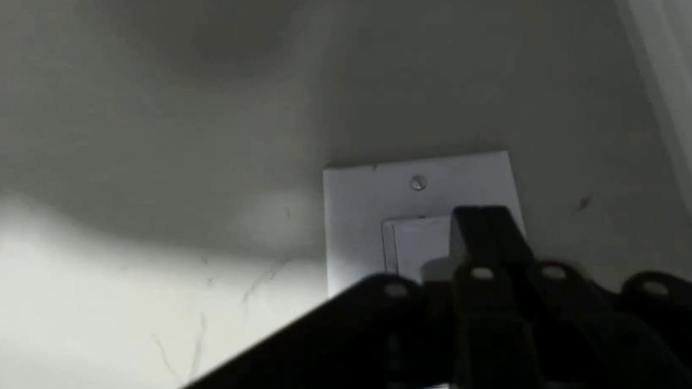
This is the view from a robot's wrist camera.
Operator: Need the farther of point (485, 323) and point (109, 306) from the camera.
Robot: Point (109, 306)
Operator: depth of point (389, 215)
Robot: ~9.6 inches
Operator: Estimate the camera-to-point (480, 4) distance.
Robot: ~10.9 inches
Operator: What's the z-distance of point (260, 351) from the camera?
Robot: ~4.1 inches
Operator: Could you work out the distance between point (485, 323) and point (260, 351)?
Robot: ~1.5 inches
